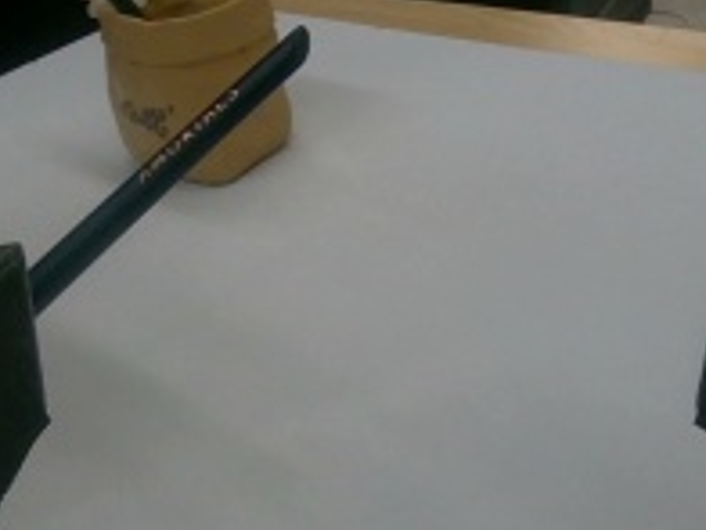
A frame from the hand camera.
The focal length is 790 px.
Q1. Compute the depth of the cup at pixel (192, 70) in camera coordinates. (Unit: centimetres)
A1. 32.0 centimetres.

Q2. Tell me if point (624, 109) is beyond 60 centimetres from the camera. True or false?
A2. False.

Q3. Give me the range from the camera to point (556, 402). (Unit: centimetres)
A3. 22.5 centimetres.

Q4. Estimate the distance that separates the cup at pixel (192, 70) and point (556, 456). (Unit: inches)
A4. 8.2 inches.

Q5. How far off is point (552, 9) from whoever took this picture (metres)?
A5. 1.513 metres.

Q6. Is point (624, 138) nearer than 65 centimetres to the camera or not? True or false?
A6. True.

